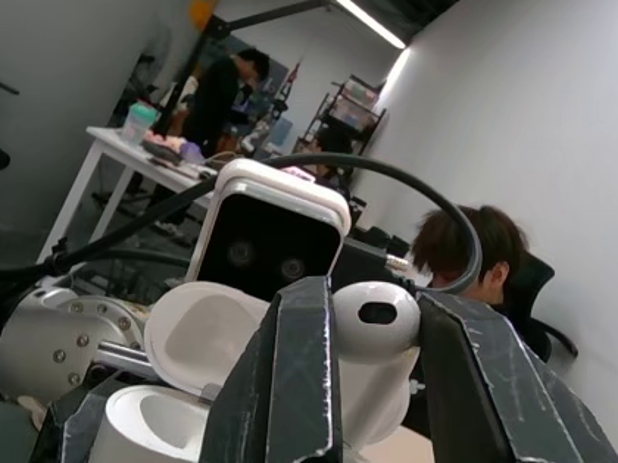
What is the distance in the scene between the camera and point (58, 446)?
4.40 inches

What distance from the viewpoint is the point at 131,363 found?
163mm

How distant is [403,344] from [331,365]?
3.4 cm

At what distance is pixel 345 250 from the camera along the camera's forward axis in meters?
0.202

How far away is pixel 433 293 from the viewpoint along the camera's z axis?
0.329 ft

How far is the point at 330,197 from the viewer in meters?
0.196

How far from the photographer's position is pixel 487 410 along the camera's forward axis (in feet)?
0.205

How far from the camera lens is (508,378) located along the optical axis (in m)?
0.066

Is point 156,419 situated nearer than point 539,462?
No

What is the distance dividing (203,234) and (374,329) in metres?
0.107

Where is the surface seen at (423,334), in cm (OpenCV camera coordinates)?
(2.0, 1.8, 9.8)

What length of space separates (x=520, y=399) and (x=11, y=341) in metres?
0.259

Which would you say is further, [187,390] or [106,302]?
[106,302]

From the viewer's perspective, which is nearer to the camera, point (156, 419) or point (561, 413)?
point (561, 413)

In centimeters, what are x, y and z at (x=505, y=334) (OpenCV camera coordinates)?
(2.6, 1.3, 7.4)

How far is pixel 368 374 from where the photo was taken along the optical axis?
10.9cm

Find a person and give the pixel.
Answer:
(502, 241)

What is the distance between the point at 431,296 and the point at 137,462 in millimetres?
59
